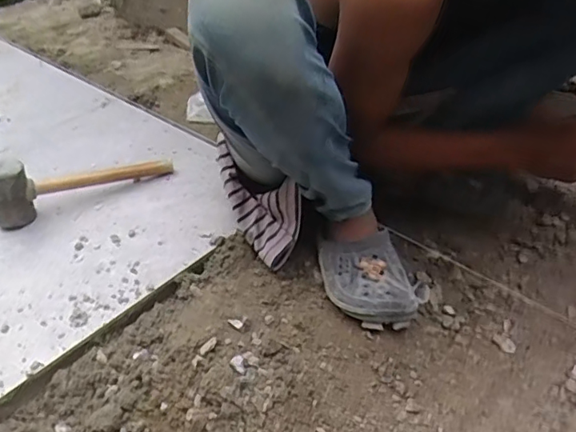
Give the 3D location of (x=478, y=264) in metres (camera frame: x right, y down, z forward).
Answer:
(0.279, 0.071, 0.798)

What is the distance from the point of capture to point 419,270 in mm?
790

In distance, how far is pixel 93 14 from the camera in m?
1.746

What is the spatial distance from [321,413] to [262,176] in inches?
13.42

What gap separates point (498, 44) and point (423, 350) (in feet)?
1.295

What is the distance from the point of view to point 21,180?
88.1 centimetres

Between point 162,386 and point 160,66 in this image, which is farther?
point 160,66

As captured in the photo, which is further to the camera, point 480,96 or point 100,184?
point 100,184

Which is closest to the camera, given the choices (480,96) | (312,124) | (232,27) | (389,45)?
(232,27)

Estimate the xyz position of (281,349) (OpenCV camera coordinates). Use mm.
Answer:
(-9, 168, 681)

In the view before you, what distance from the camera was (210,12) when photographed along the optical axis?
1.506 ft

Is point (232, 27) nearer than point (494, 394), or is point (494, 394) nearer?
point (232, 27)

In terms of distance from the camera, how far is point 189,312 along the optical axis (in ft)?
2.405

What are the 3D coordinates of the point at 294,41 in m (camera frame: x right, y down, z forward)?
(0.006, -0.157, 0.485)

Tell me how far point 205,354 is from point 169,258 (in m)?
0.204

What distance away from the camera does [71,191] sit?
0.971m

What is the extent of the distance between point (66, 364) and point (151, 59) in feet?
3.078

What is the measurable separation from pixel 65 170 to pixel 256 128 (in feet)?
2.158

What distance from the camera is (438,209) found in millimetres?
921

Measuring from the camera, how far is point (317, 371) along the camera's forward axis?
2.188 ft

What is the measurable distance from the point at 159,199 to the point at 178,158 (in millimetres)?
118

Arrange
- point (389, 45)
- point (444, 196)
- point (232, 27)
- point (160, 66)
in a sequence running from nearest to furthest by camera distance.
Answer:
point (232, 27), point (389, 45), point (444, 196), point (160, 66)

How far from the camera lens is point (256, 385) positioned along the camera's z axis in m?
0.632
